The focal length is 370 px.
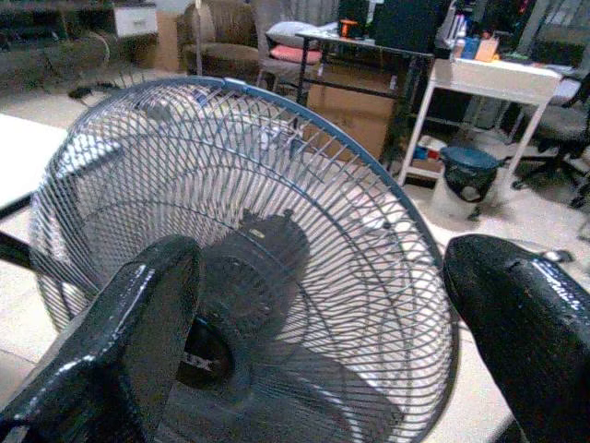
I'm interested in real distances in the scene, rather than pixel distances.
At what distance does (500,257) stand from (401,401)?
0.699 ft

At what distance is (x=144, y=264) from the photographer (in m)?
0.076

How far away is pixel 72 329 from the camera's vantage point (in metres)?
0.064

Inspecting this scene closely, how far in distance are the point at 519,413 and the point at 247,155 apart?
185 mm

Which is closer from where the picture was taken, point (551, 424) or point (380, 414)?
point (551, 424)

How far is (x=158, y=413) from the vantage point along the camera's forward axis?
0.246 feet

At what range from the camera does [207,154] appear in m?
0.234

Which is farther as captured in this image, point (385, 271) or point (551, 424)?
point (385, 271)

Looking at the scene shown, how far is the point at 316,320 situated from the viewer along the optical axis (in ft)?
0.813

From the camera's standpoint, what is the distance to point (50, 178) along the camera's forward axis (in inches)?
11.33

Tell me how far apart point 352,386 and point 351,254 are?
10.0 centimetres

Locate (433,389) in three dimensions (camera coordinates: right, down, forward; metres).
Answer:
(0.090, 0.111, 0.242)

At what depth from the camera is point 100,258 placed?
0.282 meters

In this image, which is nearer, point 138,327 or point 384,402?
point 138,327

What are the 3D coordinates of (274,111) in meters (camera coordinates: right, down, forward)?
(-0.012, -0.065, 0.228)

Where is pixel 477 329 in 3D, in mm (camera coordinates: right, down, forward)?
(42, 26, 86)

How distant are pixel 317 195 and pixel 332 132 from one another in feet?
0.122

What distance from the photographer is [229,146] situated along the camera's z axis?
229 millimetres

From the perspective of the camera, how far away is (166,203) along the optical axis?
24.9 cm

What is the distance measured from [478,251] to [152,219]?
0.218 meters

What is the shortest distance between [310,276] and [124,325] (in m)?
0.181
